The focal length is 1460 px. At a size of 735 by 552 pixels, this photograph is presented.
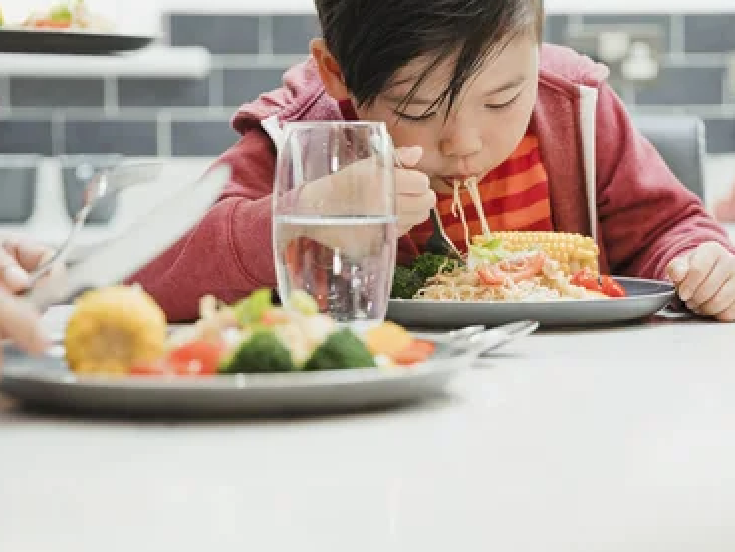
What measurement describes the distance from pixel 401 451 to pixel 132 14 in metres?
2.83

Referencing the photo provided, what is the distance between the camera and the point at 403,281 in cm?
139

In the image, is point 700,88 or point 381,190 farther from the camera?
point 700,88

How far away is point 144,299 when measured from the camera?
836mm

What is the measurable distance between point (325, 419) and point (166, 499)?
19cm

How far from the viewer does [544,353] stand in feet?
3.63

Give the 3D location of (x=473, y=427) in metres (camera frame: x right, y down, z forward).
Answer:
(0.06, 0.08, 0.80)

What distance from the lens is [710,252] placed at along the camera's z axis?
4.56 ft

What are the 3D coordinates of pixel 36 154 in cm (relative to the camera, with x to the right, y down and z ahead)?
(-79, -29, 356)

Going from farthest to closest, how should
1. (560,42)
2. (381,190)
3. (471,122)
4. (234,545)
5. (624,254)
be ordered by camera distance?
(560,42)
(624,254)
(471,122)
(381,190)
(234,545)

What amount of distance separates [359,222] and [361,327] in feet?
0.28

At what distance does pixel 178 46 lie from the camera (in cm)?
348

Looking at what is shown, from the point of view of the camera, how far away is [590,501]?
642mm

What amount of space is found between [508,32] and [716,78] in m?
2.04

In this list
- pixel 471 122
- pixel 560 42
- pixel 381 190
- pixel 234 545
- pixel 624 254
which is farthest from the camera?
pixel 560 42

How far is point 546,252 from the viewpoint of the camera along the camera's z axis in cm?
144

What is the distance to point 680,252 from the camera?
1.65 meters

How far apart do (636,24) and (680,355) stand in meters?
2.43

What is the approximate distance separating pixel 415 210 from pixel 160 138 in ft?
7.60

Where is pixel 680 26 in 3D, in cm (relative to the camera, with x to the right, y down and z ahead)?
(74, -59, 341)

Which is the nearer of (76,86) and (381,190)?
(381,190)

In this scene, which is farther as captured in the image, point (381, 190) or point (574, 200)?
point (574, 200)

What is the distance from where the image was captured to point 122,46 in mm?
2134
